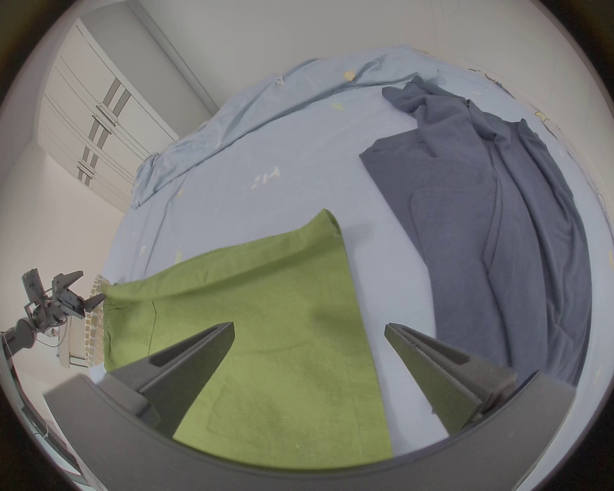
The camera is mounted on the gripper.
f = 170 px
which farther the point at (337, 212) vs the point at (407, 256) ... the point at (337, 212)
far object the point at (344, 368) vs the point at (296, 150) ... the point at (296, 150)
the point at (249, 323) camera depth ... 14.6 centimeters
